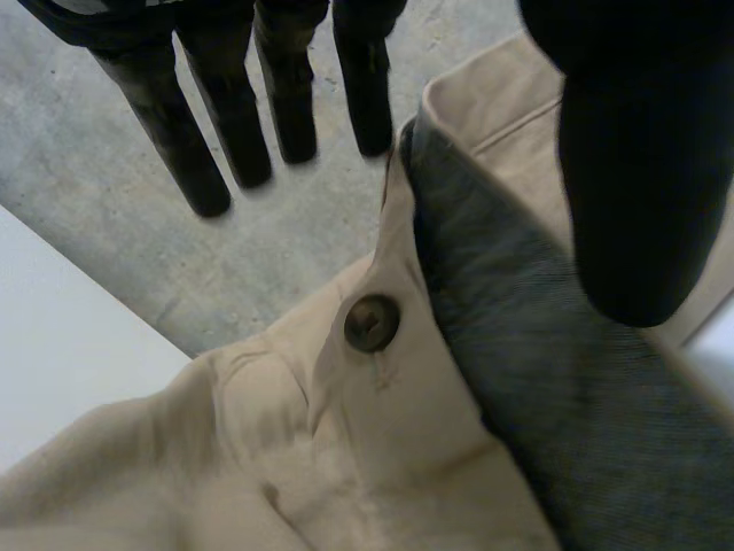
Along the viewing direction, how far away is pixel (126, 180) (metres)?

Estimated at 0.417 metres.

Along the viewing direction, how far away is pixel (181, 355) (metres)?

Estimated at 0.422 metres.

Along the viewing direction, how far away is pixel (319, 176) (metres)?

Estimated at 0.444 metres.

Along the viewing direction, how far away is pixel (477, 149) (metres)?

Estimated at 0.201 metres.

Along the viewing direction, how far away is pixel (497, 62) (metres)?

Estimated at 0.201 metres.

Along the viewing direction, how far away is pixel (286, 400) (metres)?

Estimated at 0.222 metres.

